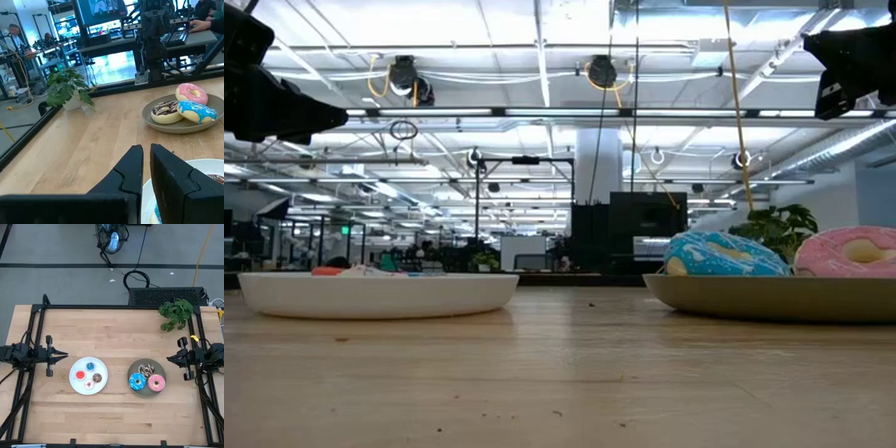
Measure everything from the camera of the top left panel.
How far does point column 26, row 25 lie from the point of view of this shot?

4.199 m

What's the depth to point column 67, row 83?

0.682 m

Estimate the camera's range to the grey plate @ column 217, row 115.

0.431 m

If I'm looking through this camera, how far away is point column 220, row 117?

0.402 m

